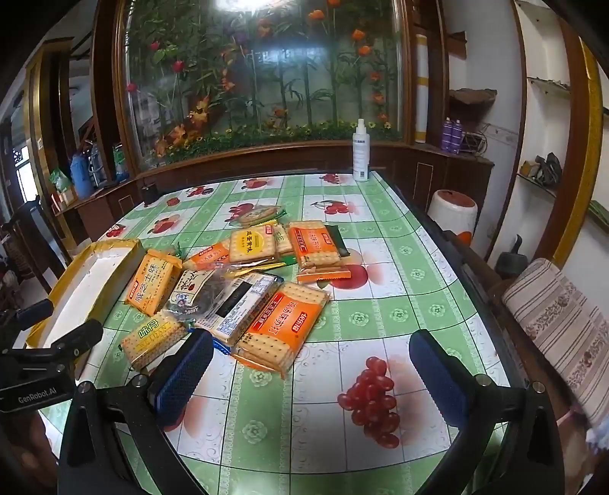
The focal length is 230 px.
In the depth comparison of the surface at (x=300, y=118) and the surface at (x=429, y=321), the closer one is the surface at (x=429, y=321).
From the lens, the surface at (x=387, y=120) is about 1.19 meters away.
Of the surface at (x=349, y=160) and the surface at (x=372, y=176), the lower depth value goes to the surface at (x=372, y=176).
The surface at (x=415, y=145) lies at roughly 1.22 meters from the camera.
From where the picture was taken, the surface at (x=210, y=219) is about 0.48 meters away.
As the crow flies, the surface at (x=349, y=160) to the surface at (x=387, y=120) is 0.37 meters.
